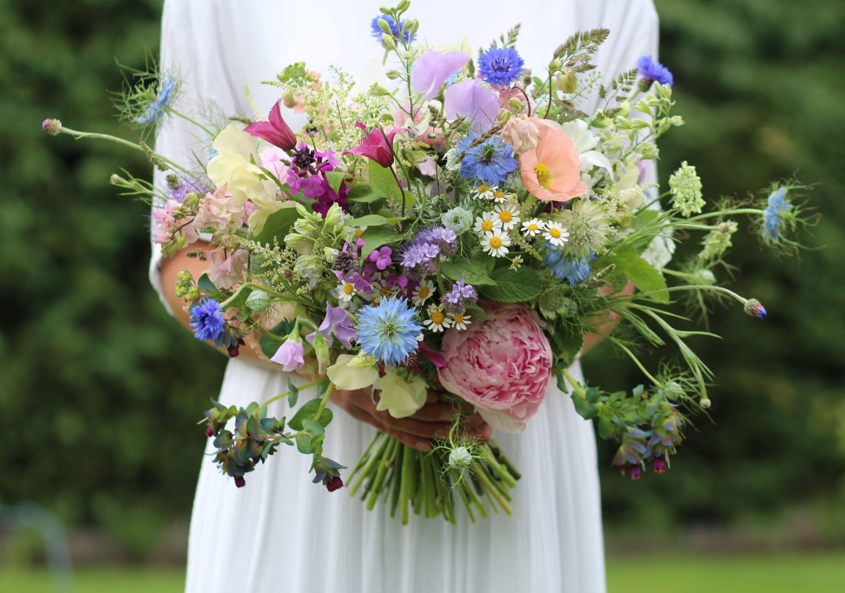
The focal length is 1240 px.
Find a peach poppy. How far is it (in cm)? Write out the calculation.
Position in the image: (552, 166)
Edges: (540, 119), (560, 201)
Size in pixels = sqrt((560 - 540)^2 + (201 - 119)^2) = 84 px
Physical size ≈ 6.7 cm
Depth = focal length * physical size / size in pixels = 1240 * 6.7 / 84 = 98.9 cm
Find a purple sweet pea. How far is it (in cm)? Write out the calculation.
Position in the image: (435, 71)
Edges: (413, 88), (462, 51)
Size in pixels = sqrt((462 - 413)^2 + (88 - 51)^2) = 61 px
Physical size ≈ 4.9 cm
Depth = focal length * physical size / size in pixels = 1240 * 4.9 / 61 = 99.6 cm
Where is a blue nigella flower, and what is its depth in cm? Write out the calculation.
Position in the image: (388, 330)
Edges: (384, 298), (393, 365)
Size in pixels = sqrt((393 - 384)^2 + (365 - 298)^2) = 68 px
Physical size ≈ 5.0 cm
Depth = focal length * physical size / size in pixels = 1240 * 5.0 / 68 = 91.2 cm
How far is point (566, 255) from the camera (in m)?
0.98
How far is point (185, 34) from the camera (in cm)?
119.7
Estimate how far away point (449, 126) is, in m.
0.97
